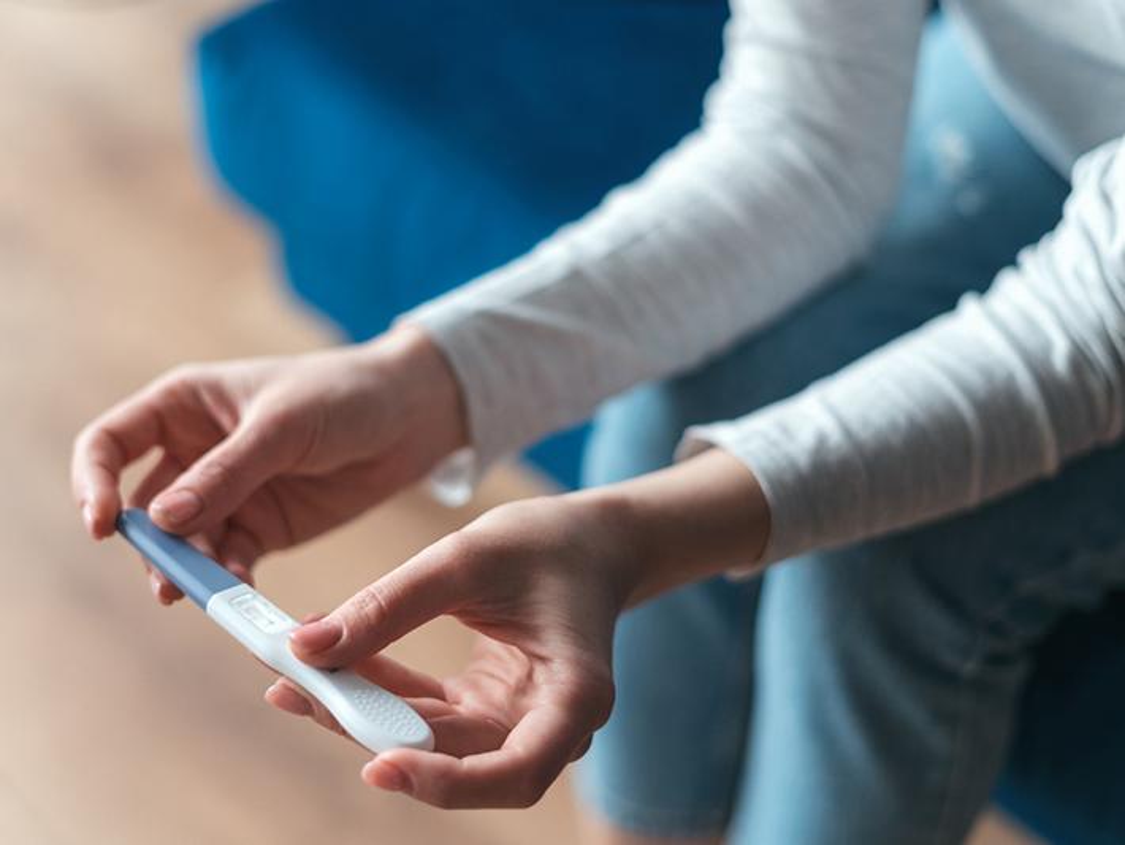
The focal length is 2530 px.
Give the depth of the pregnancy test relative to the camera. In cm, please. Roughly 81.4 cm.
